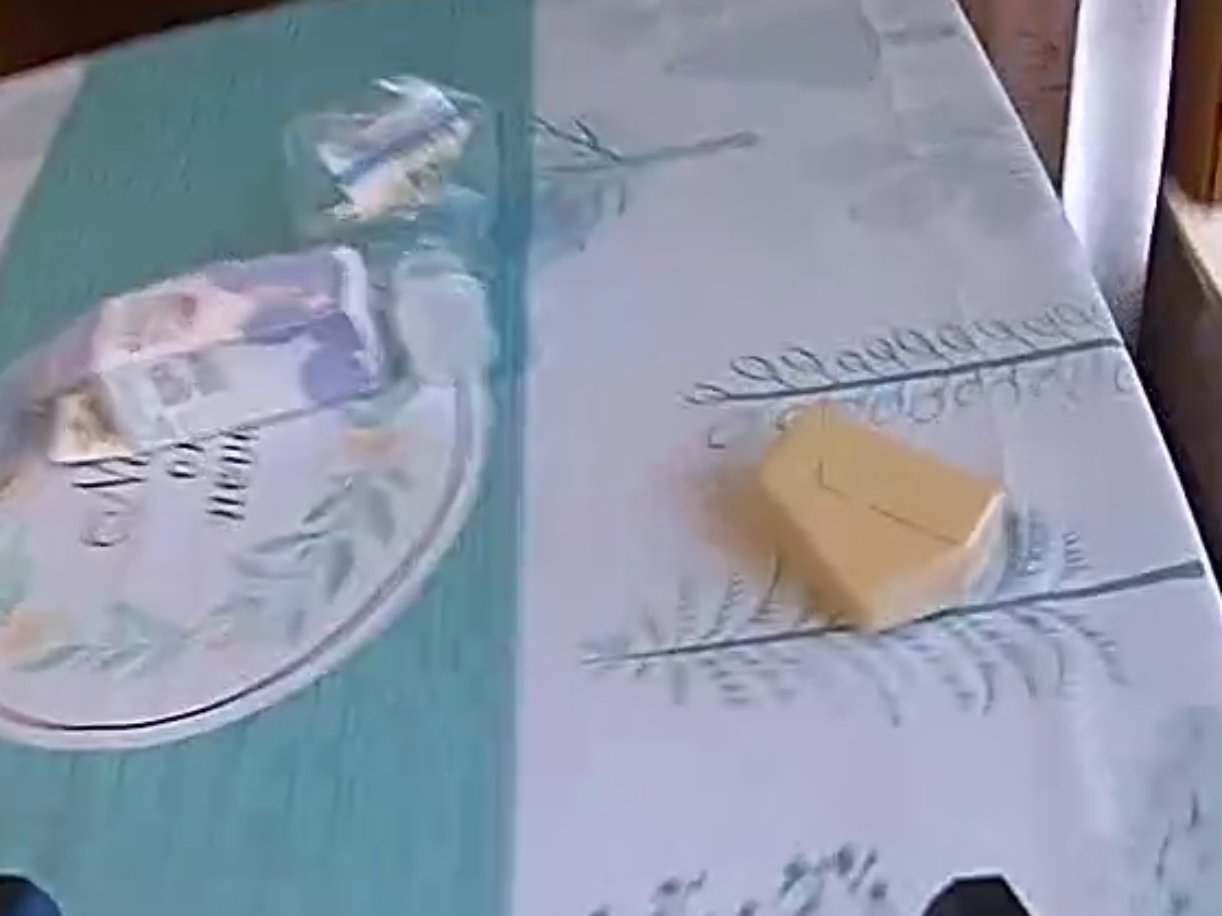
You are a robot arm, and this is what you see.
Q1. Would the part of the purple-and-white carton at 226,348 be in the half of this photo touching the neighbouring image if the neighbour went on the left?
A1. Yes

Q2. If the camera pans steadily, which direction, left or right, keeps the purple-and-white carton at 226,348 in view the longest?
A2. Left

